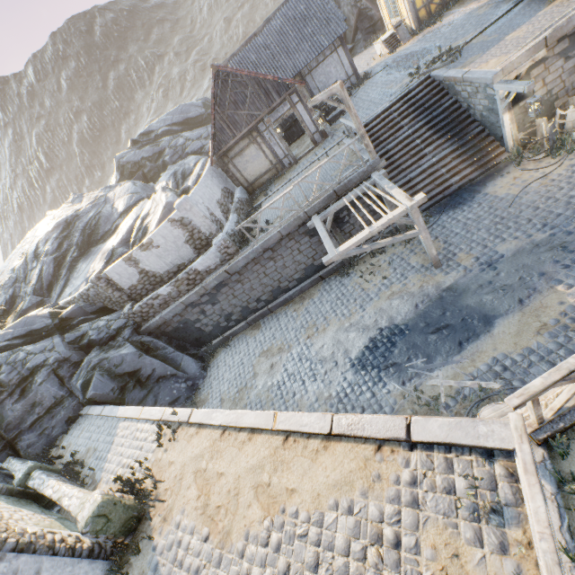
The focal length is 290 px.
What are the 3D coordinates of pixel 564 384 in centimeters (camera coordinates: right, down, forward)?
(316, 110, 327)

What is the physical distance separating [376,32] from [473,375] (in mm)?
29155

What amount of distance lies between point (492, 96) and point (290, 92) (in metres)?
8.78

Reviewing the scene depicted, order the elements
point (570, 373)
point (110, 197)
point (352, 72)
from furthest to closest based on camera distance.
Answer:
1. point (110, 197)
2. point (352, 72)
3. point (570, 373)

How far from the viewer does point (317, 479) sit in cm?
515

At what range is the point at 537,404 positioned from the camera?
3.37 meters

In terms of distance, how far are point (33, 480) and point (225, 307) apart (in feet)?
29.8

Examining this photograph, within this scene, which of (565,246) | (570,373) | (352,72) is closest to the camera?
(570,373)

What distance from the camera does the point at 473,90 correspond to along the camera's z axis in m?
11.3

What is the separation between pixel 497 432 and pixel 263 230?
35.8 feet

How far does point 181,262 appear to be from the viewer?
14.4 metres

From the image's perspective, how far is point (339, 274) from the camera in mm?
13422

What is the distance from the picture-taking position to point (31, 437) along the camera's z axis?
12711mm

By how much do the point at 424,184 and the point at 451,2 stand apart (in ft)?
46.5

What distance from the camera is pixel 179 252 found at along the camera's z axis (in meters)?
14.0

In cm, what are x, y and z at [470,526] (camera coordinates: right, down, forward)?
(234, 305, 368)

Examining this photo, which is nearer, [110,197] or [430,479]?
[430,479]

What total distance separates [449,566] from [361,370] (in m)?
6.21

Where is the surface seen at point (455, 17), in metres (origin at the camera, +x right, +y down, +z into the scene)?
(9.32, -14.93, 15.90)

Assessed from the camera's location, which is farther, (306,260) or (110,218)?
(110,218)

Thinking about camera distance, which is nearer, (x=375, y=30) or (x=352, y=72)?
(x=352, y=72)

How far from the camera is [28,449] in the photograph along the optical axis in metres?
12.8

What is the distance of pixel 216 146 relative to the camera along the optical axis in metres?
15.5
